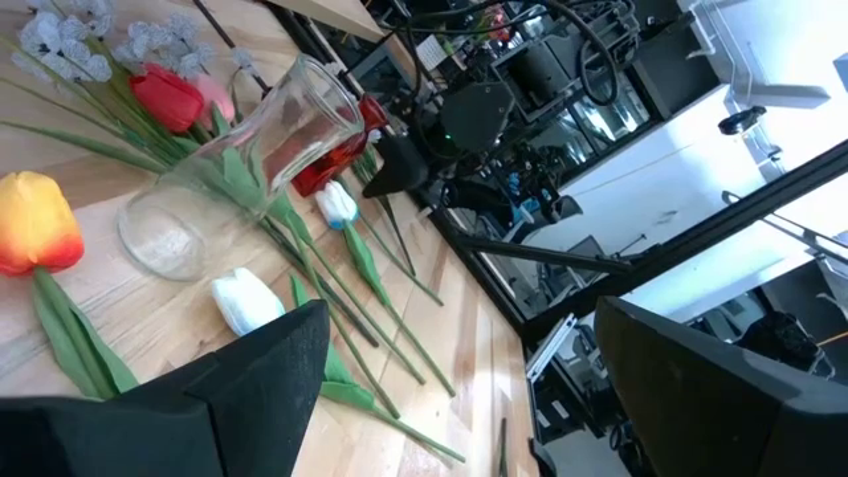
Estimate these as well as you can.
If a perception system reported the red tulip at pixel 168,97's side relative to the gripper in the camera view without error, which side would it report, left or right? Left.
Starting from the middle of the photo, should the arm slide right or left to touch the red tulip at pixel 168,97? Left.
If you moved straight from the lens to each object at the same pace, which trip, to the red tulip at pixel 168,97 or the orange tulip at pixel 40,231, would be slower? The red tulip.
